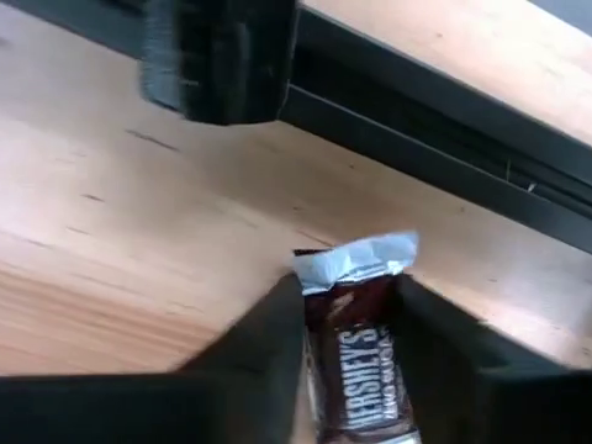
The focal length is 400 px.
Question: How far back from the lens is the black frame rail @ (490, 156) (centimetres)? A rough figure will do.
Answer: about 7 centimetres

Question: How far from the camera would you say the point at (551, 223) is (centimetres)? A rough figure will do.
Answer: about 8 centimetres

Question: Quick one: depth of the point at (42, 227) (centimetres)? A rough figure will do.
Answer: about 8 centimetres

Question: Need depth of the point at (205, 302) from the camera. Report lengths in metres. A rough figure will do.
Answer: about 0.09 metres

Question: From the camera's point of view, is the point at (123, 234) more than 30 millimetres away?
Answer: yes

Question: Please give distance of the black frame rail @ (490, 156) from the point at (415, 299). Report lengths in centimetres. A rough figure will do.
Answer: about 3 centimetres

